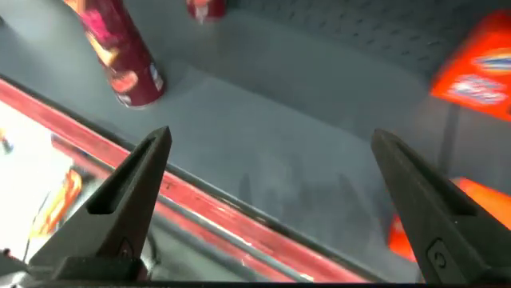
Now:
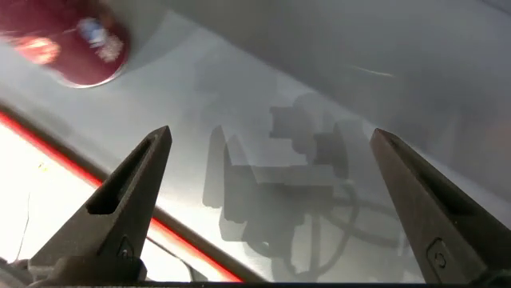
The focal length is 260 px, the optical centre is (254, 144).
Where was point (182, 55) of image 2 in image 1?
[199, 90]
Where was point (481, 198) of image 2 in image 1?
hidden
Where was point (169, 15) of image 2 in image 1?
[191, 69]
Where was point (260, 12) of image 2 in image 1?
[246, 64]
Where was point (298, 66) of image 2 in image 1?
[271, 91]
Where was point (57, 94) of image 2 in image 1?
[121, 114]
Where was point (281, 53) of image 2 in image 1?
[260, 85]
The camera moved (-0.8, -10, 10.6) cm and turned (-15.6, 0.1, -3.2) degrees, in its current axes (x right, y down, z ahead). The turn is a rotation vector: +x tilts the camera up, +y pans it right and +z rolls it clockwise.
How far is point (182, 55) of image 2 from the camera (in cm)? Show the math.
In image 1: (199, 90)
Lens distortion: small
With the camera's turn undone = (199, 90) rotated by (15.6, -0.1, 3.2) degrees = (198, 6)
Parallax in y = 6 − 55 = -49 px
Pixels from centre = 6 − 144 = -138 px
Depth = (focal length × move down − pixels from centre × move ahead) ÷ parallax = (260 × (-10) − (-138) × 10.6) ÷ (-49) = (-2600 − (-1462.8)) ÷ (-49) = -1137.2 ÷ (-49) = 23.2 cm
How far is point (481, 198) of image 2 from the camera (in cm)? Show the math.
In image 1: hidden, so can't triangulate
Depth ≈ 20.1 cm
